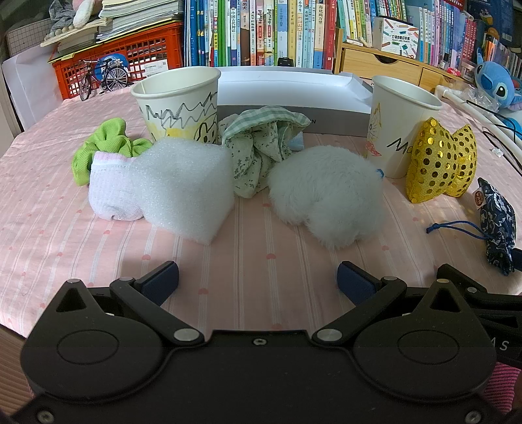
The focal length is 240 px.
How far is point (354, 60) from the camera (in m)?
0.485
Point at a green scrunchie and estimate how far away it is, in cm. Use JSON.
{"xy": [104, 143], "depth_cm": 18.5}
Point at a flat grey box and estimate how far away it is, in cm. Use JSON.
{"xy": [287, 94], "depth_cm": 37.7}
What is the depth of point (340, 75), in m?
0.423
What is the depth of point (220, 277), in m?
0.150
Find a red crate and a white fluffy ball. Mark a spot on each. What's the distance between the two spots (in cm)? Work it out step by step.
Red crate: at (158, 40), depth ~ 42.5 cm
White fluffy ball: at (326, 195), depth ~ 15.7 cm
Difference across the image ~ 45.7 cm
Depth difference = 42.5 - 15.7 = 26.8 cm
Total distance = sqrt(difference across the image**2 + depth difference**2) = sqrt(45.7**2 + 26.8**2) = 53.0 cm
